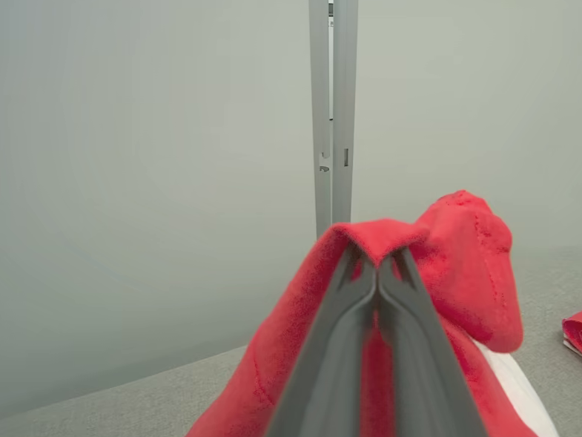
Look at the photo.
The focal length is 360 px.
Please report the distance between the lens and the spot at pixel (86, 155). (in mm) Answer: 447 millimetres
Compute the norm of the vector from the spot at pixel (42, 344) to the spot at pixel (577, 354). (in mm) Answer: 706 millimetres
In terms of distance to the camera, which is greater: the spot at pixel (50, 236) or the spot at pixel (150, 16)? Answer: the spot at pixel (50, 236)
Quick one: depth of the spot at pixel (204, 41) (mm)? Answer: 422 millimetres
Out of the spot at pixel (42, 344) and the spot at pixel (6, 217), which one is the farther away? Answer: the spot at pixel (42, 344)
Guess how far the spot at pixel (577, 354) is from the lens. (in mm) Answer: 400 millimetres
